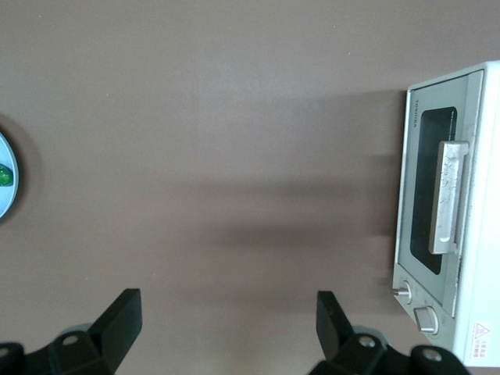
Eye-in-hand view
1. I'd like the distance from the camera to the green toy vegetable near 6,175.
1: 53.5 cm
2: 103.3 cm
1
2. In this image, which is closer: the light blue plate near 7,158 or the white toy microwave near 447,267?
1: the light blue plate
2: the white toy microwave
2
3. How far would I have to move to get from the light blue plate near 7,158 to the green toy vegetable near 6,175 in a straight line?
3.1 cm
